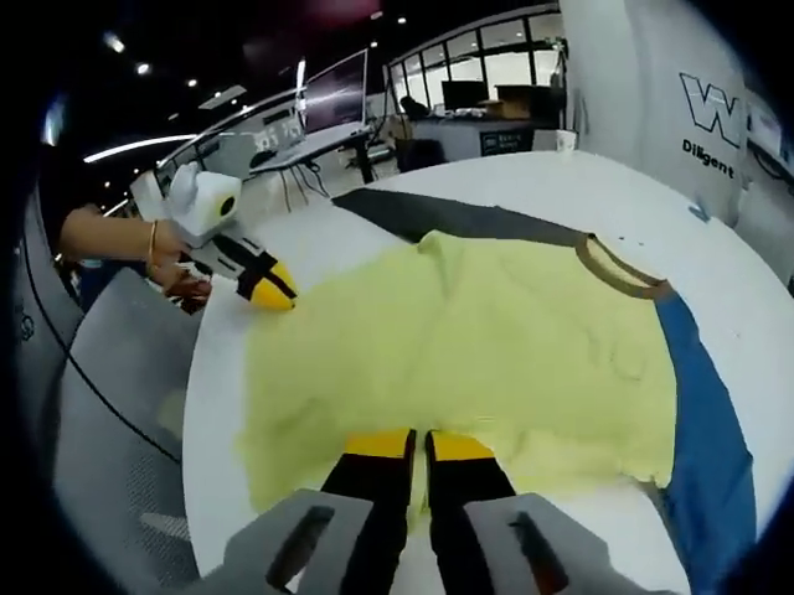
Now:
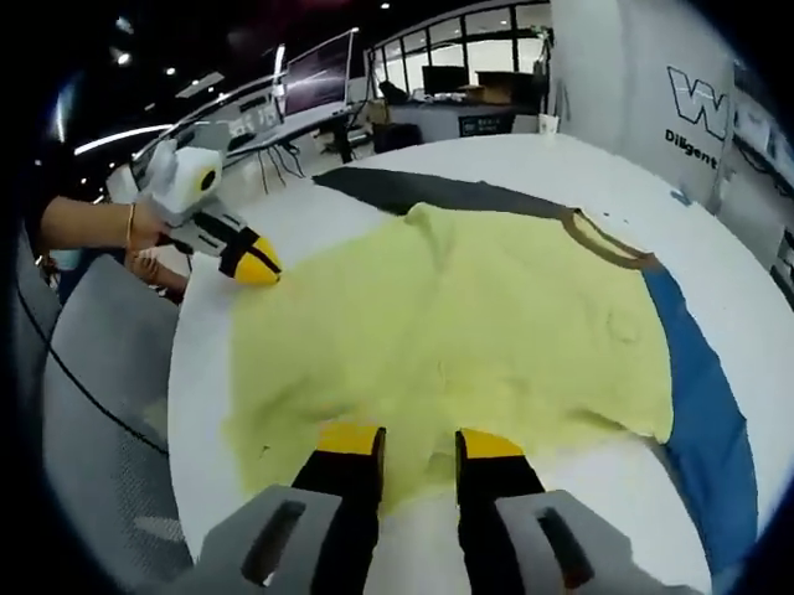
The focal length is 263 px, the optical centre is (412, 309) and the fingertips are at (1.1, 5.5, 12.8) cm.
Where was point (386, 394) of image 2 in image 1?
[389, 423]
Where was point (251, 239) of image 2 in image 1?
[268, 264]
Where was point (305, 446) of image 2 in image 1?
[318, 465]
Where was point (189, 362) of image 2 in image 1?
[207, 377]
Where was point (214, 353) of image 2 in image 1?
[230, 371]
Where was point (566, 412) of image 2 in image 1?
[563, 454]
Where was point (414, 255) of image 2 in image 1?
[425, 283]
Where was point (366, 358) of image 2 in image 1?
[372, 387]
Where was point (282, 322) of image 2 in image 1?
[294, 347]
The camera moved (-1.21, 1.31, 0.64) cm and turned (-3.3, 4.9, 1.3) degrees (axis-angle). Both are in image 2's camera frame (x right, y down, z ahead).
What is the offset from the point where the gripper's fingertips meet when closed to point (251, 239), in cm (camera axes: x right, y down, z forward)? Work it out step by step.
Match in image 1: (268, 264)
Lens distortion: too large to triangulate
Depth ≈ 24.0 cm
Right of the camera ≈ -17.5 cm
Down from the camera ≈ -7.6 cm
From the fingertips = (right, down, depth) - fingertips = (-17.5, -7.6, 24.0) - (1.1, 5.5, 12.8) = (-18.6, -13.1, 11.2) cm
Is that point where the fingertips would close? no
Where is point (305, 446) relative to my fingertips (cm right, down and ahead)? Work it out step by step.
Match in image 1: (318, 465)
Lens distortion: too large to triangulate
Depth ≈ 14.0 cm
Right of the camera ≈ -6.7 cm
Down from the camera ≈ 8.7 cm
From the fingertips = (right, down, depth) - fingertips = (-6.7, 8.7, 14.0) - (1.1, 5.5, 12.8) = (-7.8, 3.2, 1.2) cm
Is that point where the fingertips would close? no
